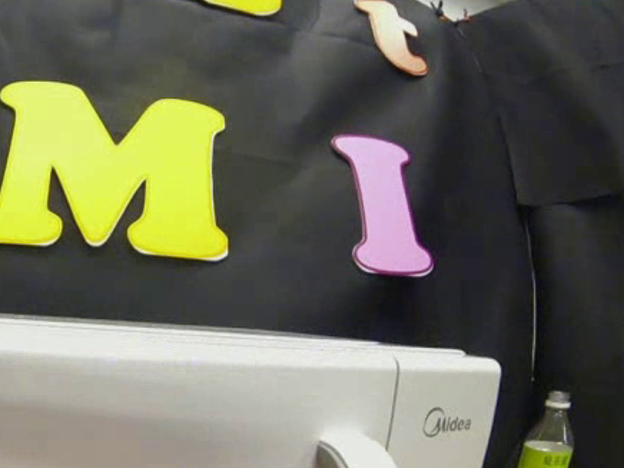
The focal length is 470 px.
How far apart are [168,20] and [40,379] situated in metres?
0.819

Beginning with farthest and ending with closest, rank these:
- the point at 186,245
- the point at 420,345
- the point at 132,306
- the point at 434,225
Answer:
the point at 434,225, the point at 420,345, the point at 186,245, the point at 132,306

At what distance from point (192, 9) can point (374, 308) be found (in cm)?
69.4

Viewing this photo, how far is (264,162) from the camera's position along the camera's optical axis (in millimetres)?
742

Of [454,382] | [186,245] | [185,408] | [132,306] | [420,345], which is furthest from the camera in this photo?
[420,345]

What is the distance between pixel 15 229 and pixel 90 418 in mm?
501

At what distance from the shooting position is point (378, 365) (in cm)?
16.6

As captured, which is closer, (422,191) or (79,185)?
(79,185)

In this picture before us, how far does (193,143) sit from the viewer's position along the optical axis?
2.243 ft

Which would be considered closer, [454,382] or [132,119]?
[454,382]

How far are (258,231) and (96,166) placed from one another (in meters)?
0.258

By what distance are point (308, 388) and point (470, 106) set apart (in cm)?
117.4

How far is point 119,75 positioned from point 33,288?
413mm

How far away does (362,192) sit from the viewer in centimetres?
82.2

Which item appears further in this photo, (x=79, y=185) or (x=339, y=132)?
(x=339, y=132)

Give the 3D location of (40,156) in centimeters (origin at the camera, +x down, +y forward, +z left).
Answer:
(-14.0, 54.7, 35.4)

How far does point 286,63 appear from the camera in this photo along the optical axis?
2.817ft

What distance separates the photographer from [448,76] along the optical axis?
1145 millimetres

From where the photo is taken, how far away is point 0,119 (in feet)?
1.733

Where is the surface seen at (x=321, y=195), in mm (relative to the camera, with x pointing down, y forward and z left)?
(-73, 773, -18)

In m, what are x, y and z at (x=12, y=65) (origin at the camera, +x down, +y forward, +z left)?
(-0.331, 0.561, 0.411)

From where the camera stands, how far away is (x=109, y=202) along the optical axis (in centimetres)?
58.1

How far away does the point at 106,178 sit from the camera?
0.590m
